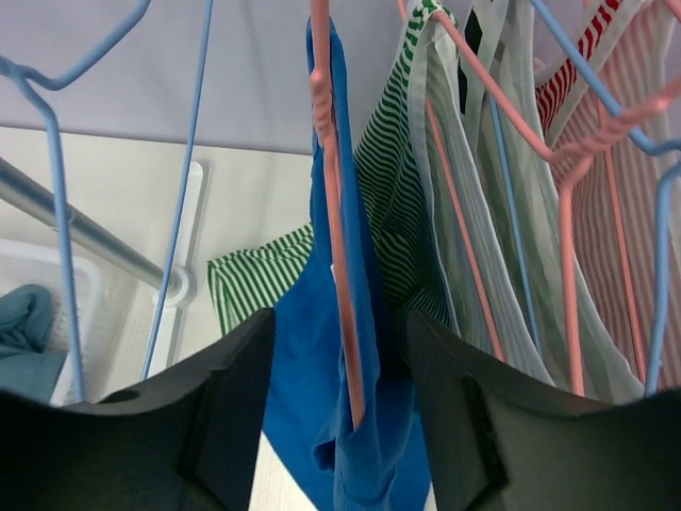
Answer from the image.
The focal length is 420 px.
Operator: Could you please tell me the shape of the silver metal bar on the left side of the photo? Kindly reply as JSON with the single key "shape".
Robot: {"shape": "cylindrical"}
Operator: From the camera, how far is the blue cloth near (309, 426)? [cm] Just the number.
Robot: 50
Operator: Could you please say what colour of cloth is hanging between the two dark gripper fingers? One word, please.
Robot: Blue
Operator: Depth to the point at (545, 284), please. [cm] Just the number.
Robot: 24
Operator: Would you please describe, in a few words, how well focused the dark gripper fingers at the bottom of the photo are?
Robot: Blurry and out of focus.
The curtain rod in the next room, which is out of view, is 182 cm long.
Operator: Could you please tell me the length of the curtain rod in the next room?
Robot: The curtain rod in the next room is 182 cm long.
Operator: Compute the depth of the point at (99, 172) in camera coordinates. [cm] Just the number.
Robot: 62
